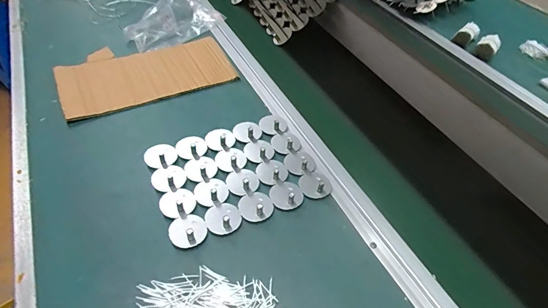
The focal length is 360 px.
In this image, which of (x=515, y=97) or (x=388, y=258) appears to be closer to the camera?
(x=388, y=258)

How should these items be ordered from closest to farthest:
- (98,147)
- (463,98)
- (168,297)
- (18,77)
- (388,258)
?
(168,297)
(388,258)
(98,147)
(18,77)
(463,98)

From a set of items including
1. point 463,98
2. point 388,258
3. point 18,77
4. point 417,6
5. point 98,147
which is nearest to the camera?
point 388,258

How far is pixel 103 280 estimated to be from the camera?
0.399m

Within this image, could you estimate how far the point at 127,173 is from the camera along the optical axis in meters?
0.496

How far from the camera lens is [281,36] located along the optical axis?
0.774m

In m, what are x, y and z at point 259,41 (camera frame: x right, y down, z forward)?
(-0.034, -0.262, 0.823)

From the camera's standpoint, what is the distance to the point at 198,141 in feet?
1.765

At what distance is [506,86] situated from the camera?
72.0 centimetres

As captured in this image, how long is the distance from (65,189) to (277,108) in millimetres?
340

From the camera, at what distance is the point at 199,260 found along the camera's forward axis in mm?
417

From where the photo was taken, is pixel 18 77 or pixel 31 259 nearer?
pixel 31 259

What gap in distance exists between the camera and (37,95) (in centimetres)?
60.6

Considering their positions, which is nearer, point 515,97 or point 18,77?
point 18,77

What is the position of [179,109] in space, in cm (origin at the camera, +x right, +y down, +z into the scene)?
(-15.7, -7.4, 59.6)

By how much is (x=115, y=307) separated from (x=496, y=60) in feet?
2.811

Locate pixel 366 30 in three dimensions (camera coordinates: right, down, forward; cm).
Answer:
(19.9, -26.6, 76.2)

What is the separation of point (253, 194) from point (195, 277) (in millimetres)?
131

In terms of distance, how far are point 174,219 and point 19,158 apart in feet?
0.836

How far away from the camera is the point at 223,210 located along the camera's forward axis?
45.9 cm

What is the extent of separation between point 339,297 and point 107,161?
0.365 meters

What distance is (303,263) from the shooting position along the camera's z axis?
0.424 metres

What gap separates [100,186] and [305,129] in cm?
31.3
